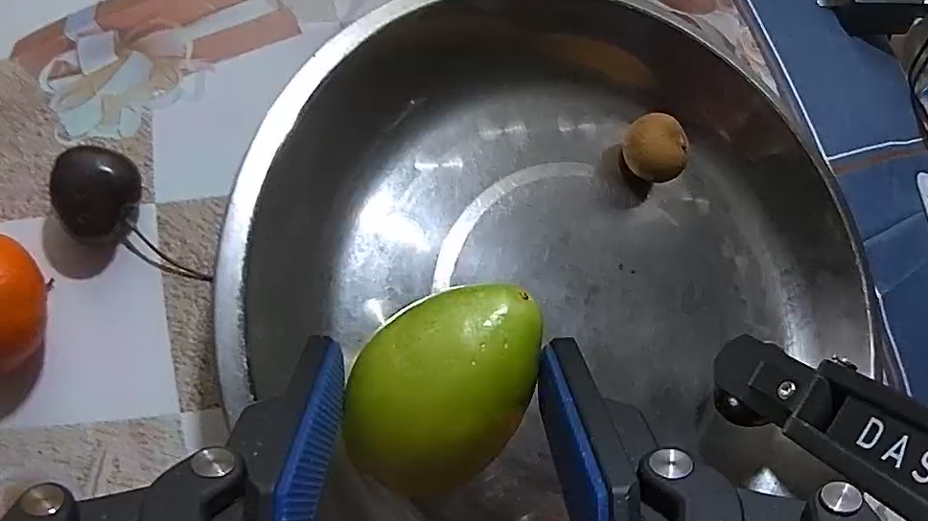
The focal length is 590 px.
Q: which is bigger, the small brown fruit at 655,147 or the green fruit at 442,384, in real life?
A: the green fruit
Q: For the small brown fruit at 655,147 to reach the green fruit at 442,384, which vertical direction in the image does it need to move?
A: down
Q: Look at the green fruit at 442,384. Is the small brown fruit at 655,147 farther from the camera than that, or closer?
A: farther
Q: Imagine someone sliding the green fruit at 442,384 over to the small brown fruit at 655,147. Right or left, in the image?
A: right
